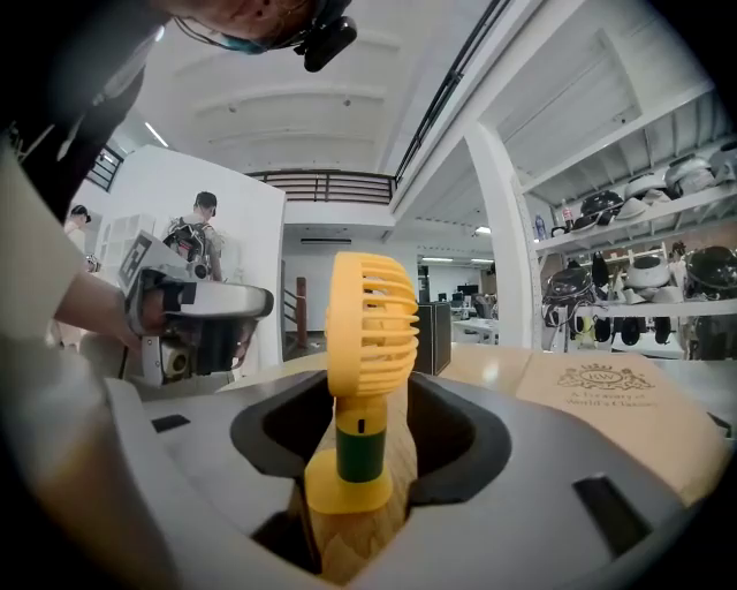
[INFO] depth order the point at 453,347 vs the point at 487,284 - farther: the point at 487,284
[INFO] camera depth of the point at 311,357: 0.37 metres
[INFO] distance camera to the point at 499,220: 1.05 metres
[INFO] the point at 471,181 camera depth: 2.16 metres
[INFO] the point at 426,226 distance from viewpoint: 3.61 metres
[INFO] 3D dist the point at 471,181 to the point at 499,220: 1.71 metres
[INFO] the point at 356,206 camera distance: 3.29 metres
